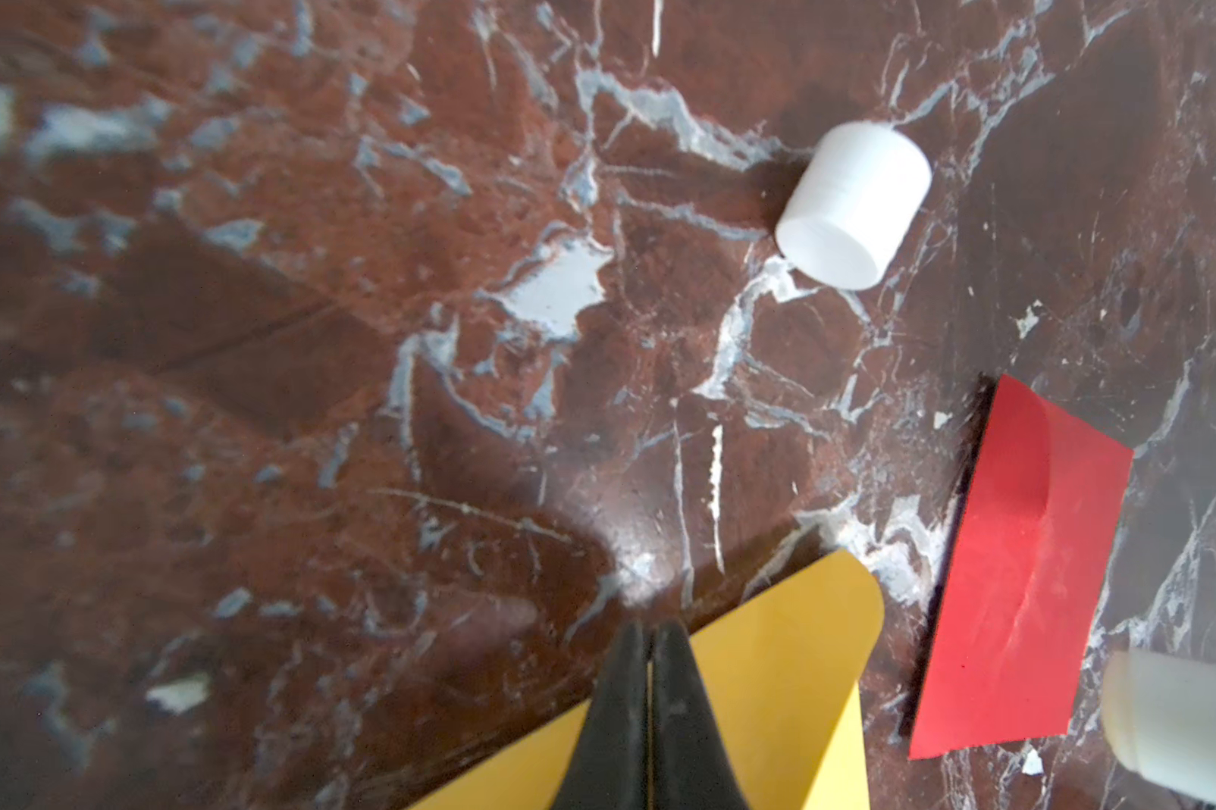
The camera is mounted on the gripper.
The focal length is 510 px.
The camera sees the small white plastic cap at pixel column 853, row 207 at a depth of 3.8 inches.
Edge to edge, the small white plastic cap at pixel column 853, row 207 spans 0.9 inches.
